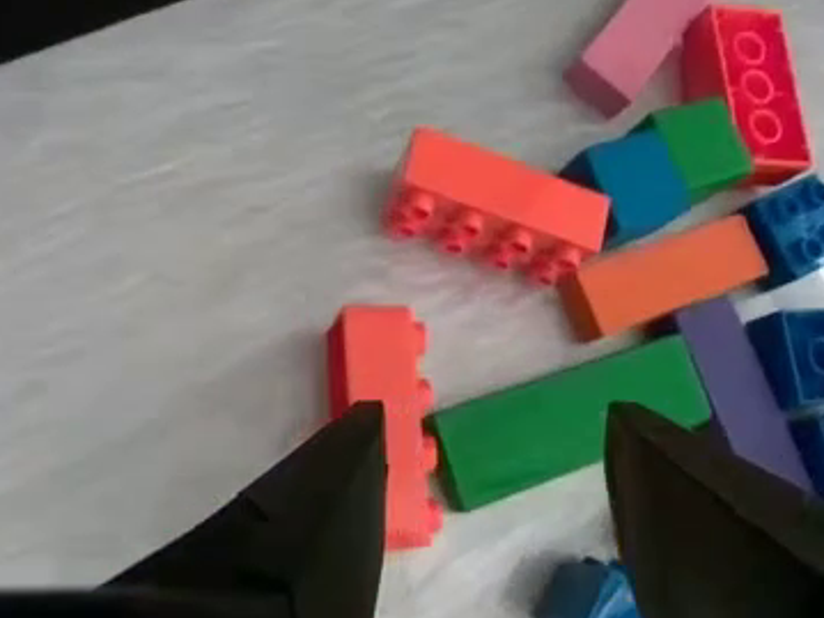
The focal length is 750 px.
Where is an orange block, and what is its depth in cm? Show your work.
Pixel: (648, 281)
Opposite edges: (649, 244), (673, 309)
Size in pixels = sqrt((673 - 649)^2 + (309 - 244)^2) = 69 px
True size: about 2.3 cm
Distance = focal length * true size / size in pixels = 750 * 2.3 / 69 = 25.0 cm
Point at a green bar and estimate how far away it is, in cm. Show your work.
Pixel: (519, 435)
Opposite edges: (553, 375), (583, 465)
Size in pixels = sqrt((583 - 553)^2 + (465 - 375)^2) = 95 px
True size: about 2.8 cm
Distance = focal length * true size / size in pixels = 750 * 2.8 / 95 = 22.1 cm
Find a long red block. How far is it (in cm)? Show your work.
Pixel: (733, 51)
Opposite edges: (722, 6), (760, 183)
Size in pixels = sqrt((760 - 722)^2 + (183 - 6)^2) = 181 px
True size: about 7.1 cm
Distance = focal length * true size / size in pixels = 750 * 7.1 / 181 = 29.4 cm
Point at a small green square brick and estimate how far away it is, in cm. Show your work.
Pixel: (694, 125)
Opposite edges: (676, 107), (718, 191)
Size in pixels = sqrt((718 - 676)^2 + (191 - 107)^2) = 94 px
True size: about 3.2 cm
Distance = focal length * true size / size in pixels = 750 * 3.2 / 94 = 25.5 cm
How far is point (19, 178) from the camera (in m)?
0.219
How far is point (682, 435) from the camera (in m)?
0.092
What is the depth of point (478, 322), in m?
0.246
